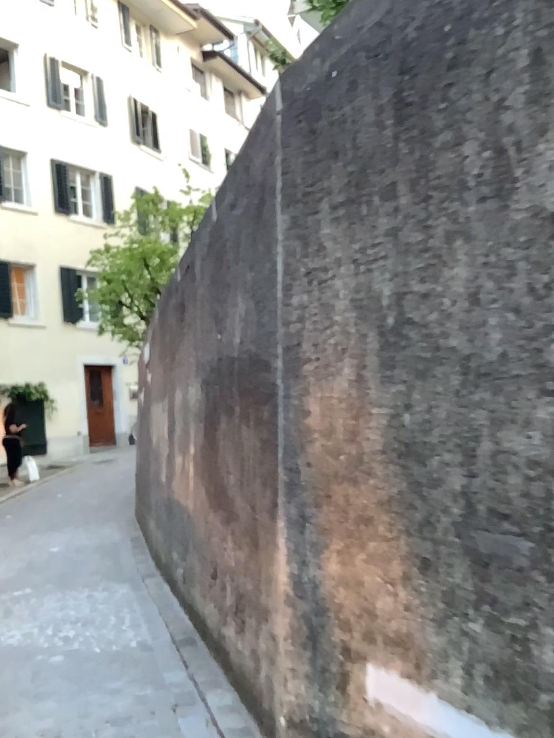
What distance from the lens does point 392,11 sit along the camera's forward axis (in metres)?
3.07

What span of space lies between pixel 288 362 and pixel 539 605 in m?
1.68

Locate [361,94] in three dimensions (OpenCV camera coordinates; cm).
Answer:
(30, -97, 326)

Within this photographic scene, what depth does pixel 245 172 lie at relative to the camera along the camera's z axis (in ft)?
16.1

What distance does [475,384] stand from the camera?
261 cm

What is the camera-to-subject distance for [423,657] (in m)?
2.76

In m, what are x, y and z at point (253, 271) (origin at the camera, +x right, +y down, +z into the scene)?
(-0.11, -0.47, 4.45)

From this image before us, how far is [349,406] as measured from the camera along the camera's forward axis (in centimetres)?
328

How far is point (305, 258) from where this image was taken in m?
3.68

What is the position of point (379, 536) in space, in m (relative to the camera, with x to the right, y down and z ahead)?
(0.33, 0.54, 3.03)

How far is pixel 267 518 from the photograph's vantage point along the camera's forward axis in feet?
12.9

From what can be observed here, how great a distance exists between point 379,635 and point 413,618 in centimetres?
22

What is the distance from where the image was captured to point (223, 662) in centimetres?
486

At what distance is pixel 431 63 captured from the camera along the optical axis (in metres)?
2.86
